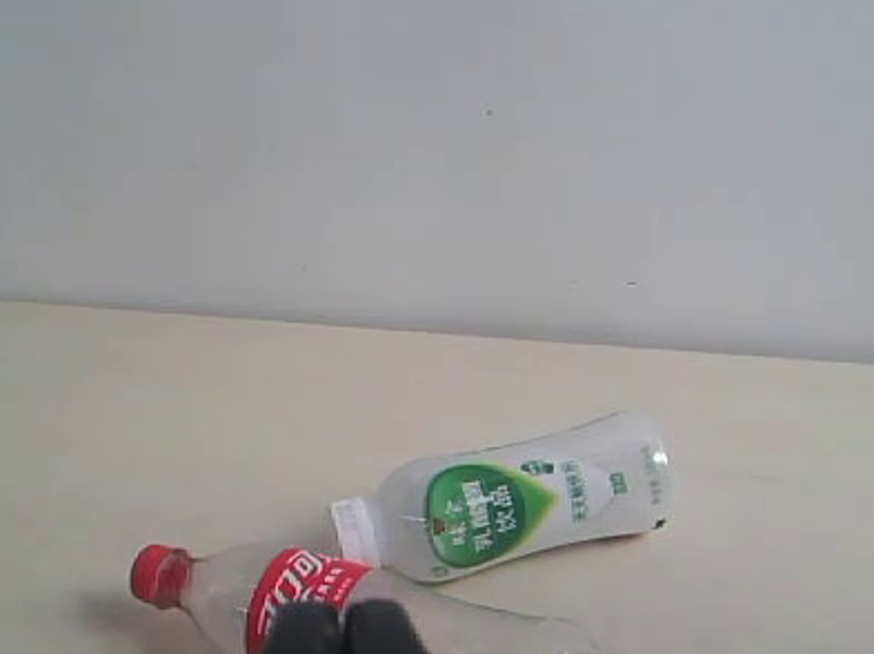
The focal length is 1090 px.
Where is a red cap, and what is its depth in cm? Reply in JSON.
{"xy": [163, 566], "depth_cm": 56.0}
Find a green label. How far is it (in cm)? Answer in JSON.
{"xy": [483, 508], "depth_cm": 54.8}
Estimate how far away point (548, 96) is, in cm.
70.5
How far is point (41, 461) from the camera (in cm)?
74.1
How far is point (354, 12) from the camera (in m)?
0.719
